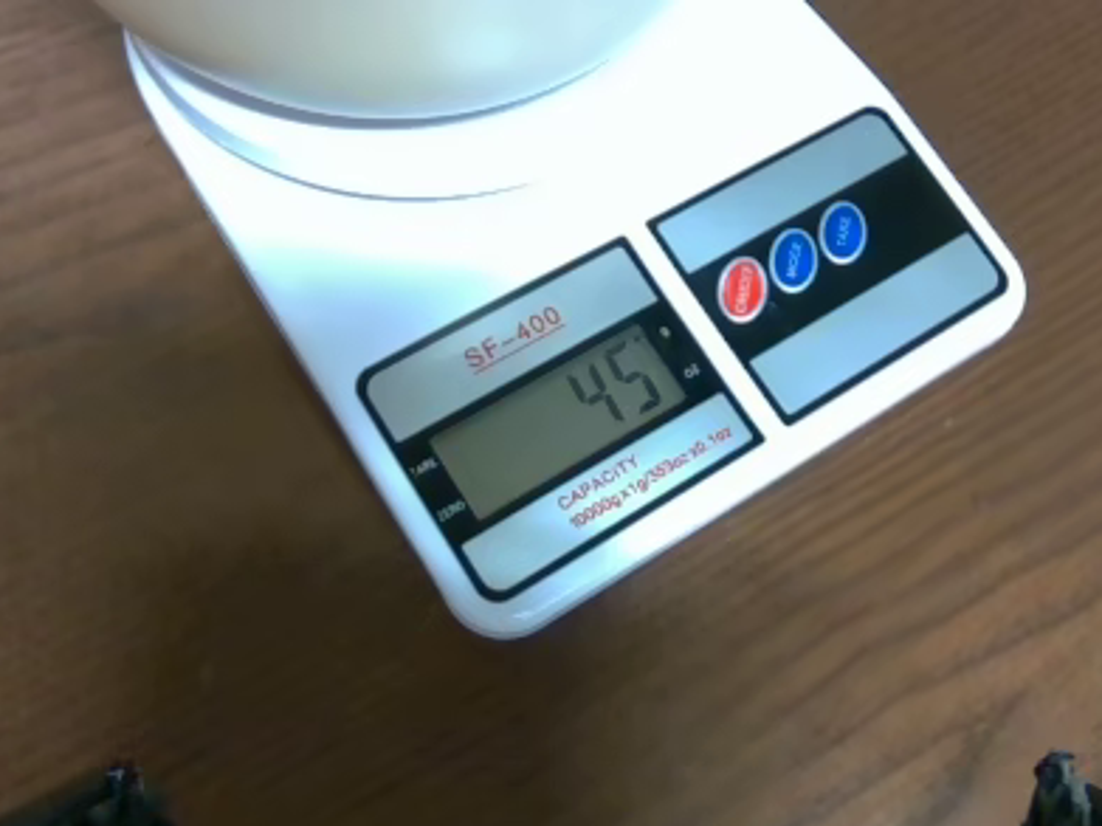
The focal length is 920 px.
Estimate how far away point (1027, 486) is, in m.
0.21
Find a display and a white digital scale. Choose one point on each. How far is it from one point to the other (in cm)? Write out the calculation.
Display: at (598, 396), depth ≈ 19.1 cm
White digital scale: at (615, 283), depth ≈ 19.7 cm
Offset in the image plane ≈ 2.5 cm
Depth offset = 19.7 - 19.1 = 0.6 cm
Total distance = √(offset in the image plane² + depth offset²) = √(2.5² + 0.6²) = 2.6 cm
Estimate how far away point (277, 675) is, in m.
0.19
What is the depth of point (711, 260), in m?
0.20
